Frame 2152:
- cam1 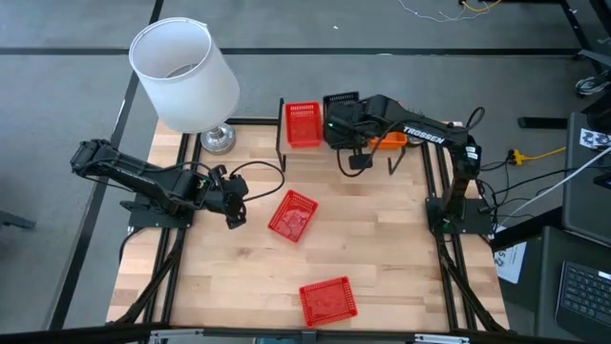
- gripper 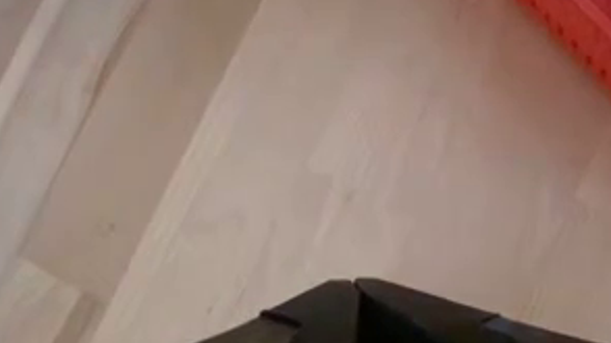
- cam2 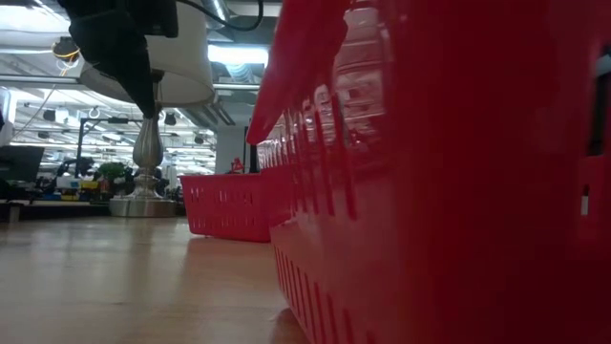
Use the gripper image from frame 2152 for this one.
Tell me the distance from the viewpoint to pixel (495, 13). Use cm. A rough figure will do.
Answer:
31 cm
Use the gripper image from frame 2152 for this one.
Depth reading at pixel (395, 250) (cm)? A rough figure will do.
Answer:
28 cm
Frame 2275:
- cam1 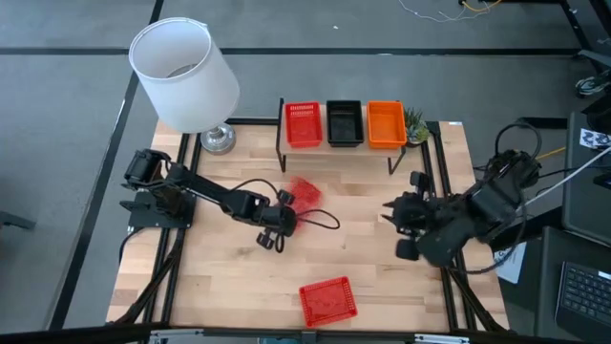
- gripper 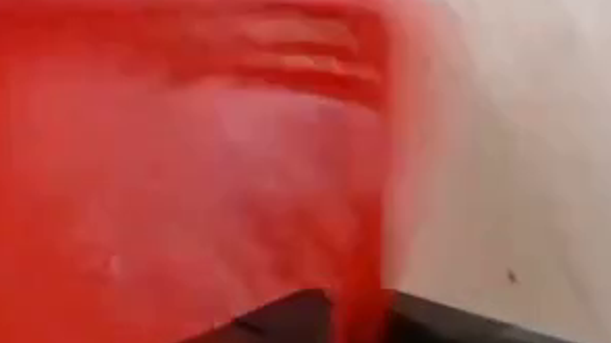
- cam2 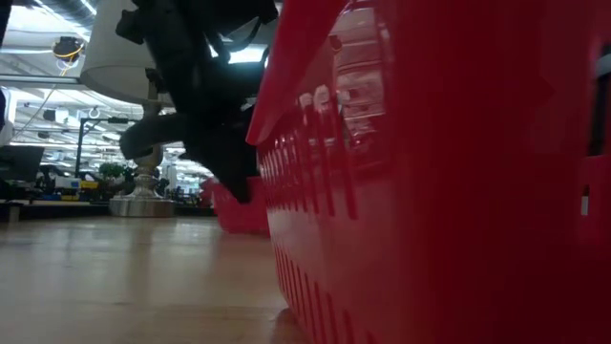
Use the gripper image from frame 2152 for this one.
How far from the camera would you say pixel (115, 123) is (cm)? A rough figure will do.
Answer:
31 cm
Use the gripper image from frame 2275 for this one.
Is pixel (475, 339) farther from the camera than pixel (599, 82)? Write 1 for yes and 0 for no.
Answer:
0
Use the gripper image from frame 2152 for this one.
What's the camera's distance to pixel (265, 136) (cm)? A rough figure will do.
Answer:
30 cm
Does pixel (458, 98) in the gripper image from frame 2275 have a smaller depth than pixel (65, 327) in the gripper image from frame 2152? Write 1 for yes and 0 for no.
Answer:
1
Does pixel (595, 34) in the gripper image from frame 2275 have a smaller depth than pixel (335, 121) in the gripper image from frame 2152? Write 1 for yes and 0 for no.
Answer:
1
